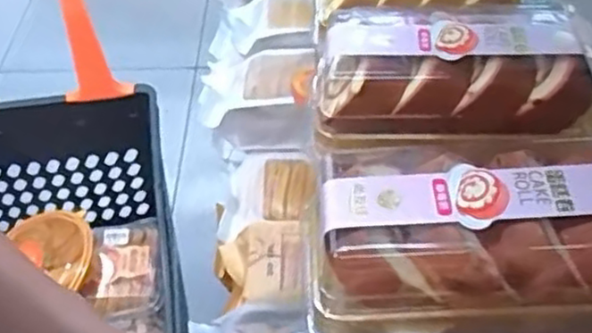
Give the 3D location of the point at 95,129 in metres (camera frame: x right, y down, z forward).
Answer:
(-0.312, -0.058, 1.086)

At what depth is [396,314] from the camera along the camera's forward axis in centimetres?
39.5

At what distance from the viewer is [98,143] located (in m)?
1.108

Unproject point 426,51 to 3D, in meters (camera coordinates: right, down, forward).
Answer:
(0.088, -0.078, 0.471)

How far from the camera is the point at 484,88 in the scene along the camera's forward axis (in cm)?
47.2

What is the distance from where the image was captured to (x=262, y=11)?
3.188ft

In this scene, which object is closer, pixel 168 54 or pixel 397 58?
pixel 397 58

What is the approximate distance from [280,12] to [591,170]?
677 millimetres

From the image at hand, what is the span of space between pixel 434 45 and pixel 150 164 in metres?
0.757

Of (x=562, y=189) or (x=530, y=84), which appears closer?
(x=562, y=189)

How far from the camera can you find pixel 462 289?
0.385 meters

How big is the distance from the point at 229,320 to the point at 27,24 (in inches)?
60.71

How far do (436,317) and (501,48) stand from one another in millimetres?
187

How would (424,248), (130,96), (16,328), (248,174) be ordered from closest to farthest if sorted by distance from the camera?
1. (16,328)
2. (424,248)
3. (248,174)
4. (130,96)

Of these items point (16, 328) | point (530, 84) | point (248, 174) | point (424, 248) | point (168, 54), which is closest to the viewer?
point (16, 328)

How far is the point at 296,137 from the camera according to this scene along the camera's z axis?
852mm

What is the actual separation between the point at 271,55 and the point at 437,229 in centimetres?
54.0

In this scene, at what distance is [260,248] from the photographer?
0.769 m

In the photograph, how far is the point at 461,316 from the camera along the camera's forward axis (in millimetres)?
396

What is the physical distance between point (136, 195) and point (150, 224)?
0.181 ft

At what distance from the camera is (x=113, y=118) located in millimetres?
1080

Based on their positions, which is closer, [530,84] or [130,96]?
[530,84]

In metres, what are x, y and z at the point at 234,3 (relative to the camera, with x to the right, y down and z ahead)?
(-0.093, -0.246, 1.049)
